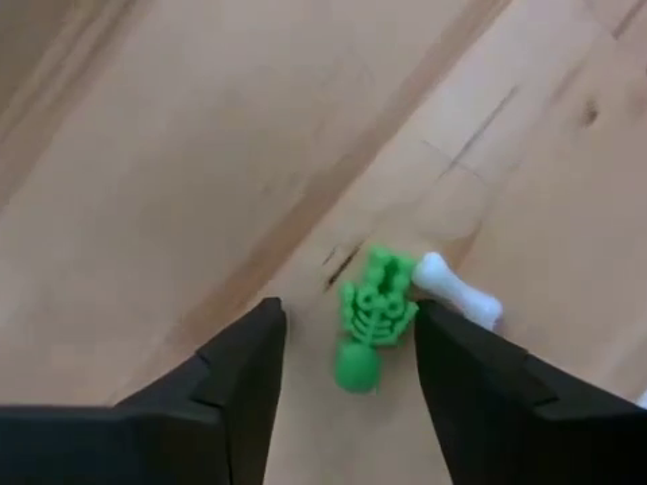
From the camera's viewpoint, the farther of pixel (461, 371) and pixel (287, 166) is pixel (287, 166).
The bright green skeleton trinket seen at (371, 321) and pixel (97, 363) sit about 69 mm from each other.
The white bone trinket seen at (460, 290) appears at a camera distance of 110 mm.
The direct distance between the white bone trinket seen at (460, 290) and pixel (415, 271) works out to 13 mm.
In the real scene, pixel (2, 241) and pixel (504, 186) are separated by 124 mm, point to point.
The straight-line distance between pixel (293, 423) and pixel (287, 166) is 67 mm.
